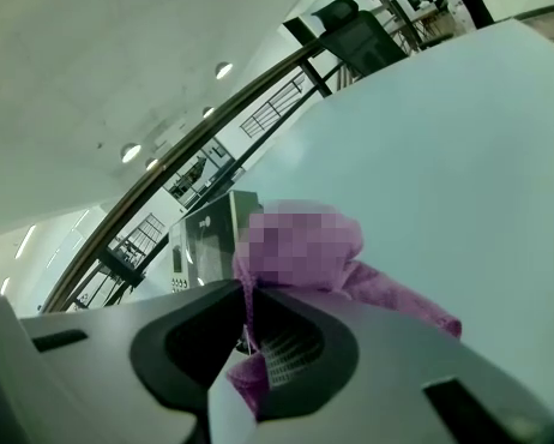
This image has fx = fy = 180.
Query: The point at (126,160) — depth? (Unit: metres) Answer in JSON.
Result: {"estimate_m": 2.77}
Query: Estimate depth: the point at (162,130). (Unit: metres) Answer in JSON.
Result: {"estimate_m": 4.27}
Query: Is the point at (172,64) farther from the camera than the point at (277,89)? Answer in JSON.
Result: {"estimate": false}
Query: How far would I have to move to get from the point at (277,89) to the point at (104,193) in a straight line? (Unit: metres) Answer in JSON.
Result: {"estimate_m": 5.67}
